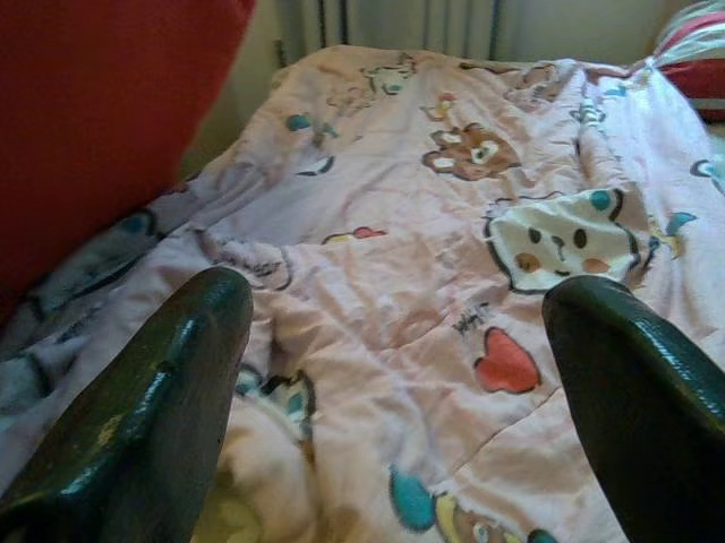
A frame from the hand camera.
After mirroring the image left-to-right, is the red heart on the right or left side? left
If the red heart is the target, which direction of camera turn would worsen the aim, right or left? left
